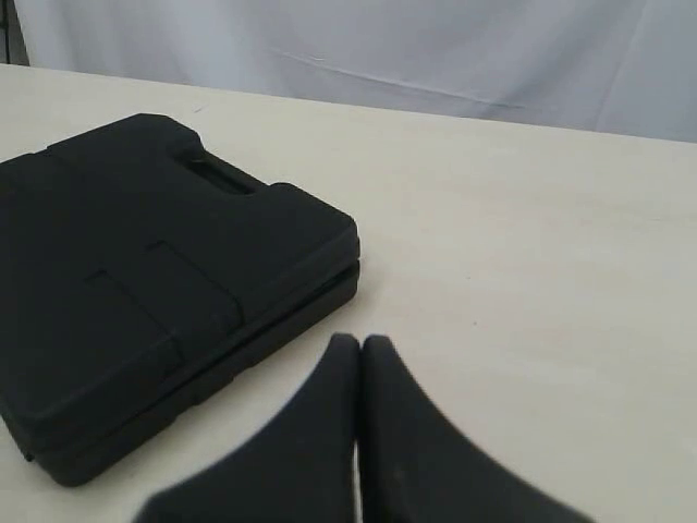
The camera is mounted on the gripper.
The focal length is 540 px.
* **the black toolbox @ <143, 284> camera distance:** 308 mm
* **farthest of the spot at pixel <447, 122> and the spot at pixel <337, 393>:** the spot at pixel <447, 122>
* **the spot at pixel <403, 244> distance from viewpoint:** 436 mm
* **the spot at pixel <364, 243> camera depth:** 438 mm
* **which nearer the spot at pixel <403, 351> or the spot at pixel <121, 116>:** the spot at pixel <403, 351>
